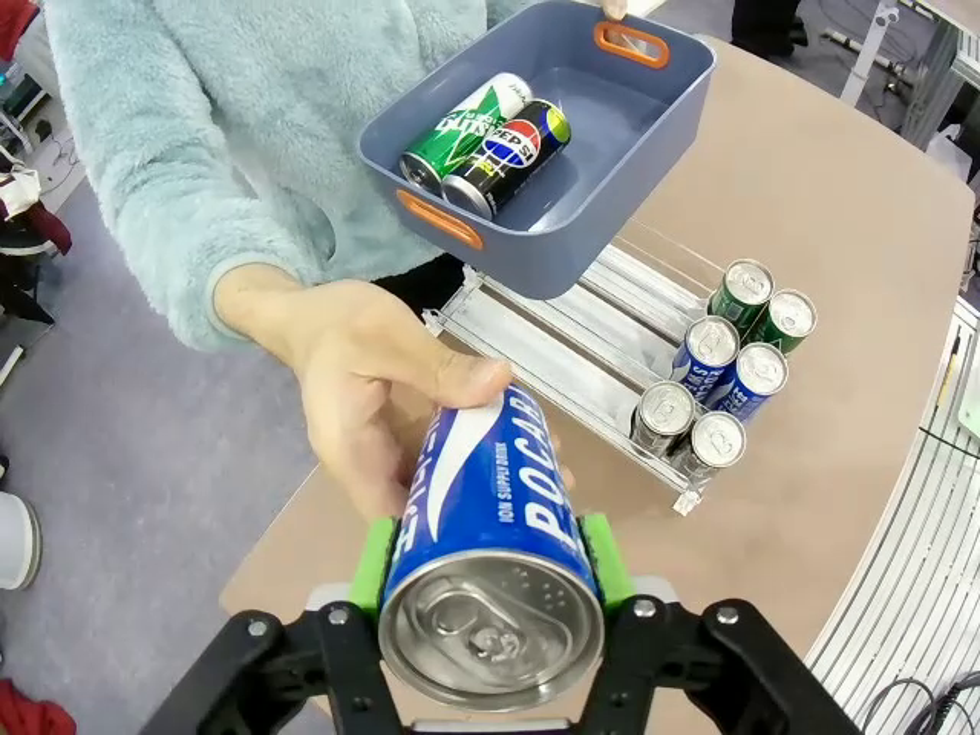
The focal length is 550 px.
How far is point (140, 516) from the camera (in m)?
1.562
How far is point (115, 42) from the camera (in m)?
0.297
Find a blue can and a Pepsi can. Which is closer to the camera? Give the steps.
Blue can: pixel (709, 348), depth ≈ 48.3 cm
Pepsi can: pixel (515, 152), depth ≈ 41.7 cm
Depths: 41.7 < 48.3
Answer: Pepsi can
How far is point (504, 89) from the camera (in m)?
0.444
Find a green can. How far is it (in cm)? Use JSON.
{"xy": [437, 153], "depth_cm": 42.8}
